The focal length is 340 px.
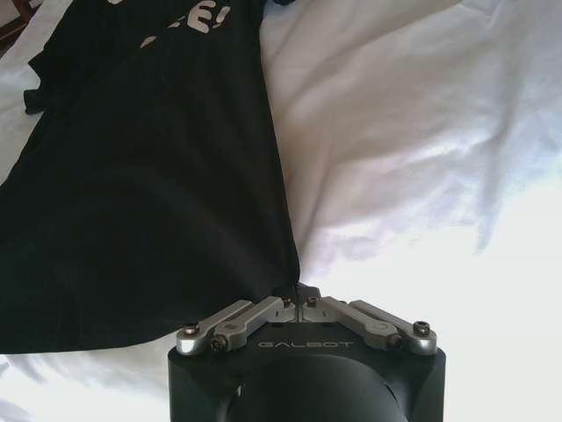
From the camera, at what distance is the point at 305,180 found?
289 millimetres

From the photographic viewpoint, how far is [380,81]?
0.294m

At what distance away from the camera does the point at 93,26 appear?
1.820 feet

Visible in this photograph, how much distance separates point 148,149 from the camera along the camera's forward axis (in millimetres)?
351

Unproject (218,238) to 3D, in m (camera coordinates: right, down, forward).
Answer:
(-0.049, 0.020, 0.284)

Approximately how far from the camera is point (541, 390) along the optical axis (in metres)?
0.199

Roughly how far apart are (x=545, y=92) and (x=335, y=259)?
7.17 inches

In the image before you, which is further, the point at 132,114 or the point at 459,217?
the point at 132,114

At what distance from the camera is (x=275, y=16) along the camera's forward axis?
39.7cm

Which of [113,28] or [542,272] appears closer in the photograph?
[542,272]

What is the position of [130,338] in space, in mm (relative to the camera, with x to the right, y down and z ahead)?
(-128, 108, 298)

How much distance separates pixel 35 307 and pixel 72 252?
0.063 metres

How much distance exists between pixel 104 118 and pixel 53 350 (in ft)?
0.876

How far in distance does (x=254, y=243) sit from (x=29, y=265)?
0.242 meters

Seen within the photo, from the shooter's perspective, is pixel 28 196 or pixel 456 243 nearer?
pixel 456 243

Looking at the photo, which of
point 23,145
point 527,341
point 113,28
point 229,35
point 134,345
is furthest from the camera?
point 113,28

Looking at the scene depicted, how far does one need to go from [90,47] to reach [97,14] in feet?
0.245

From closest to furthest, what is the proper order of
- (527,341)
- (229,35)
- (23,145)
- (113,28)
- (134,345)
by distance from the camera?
(527,341) < (134,345) < (229,35) < (23,145) < (113,28)

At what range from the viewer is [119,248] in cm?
31.9

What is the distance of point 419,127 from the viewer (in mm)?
263

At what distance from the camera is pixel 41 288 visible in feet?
1.088

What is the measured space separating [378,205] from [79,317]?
0.283 m

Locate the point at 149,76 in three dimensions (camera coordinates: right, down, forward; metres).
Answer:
(-0.160, -0.173, 0.428)
